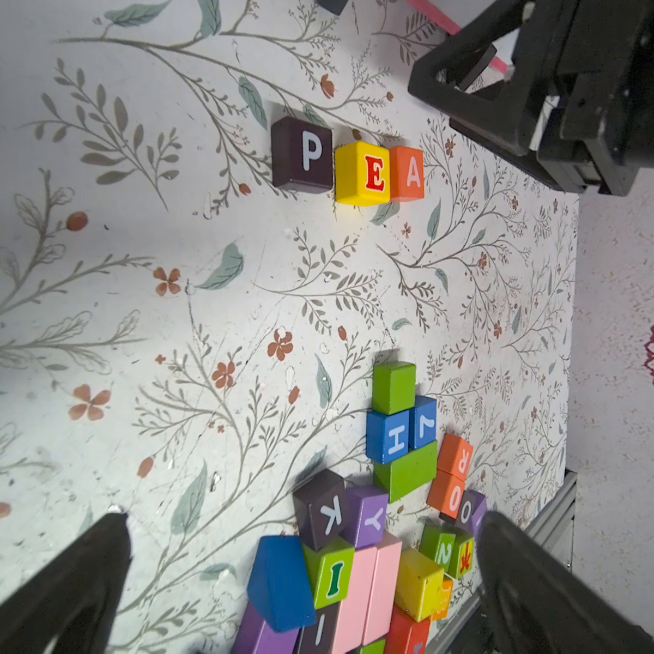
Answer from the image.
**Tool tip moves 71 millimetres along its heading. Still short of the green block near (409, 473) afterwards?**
yes

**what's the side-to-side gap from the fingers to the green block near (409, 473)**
Approximately 65 millimetres right.

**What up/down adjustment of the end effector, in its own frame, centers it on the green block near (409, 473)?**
It's 125 millimetres down in the gripper's frame.

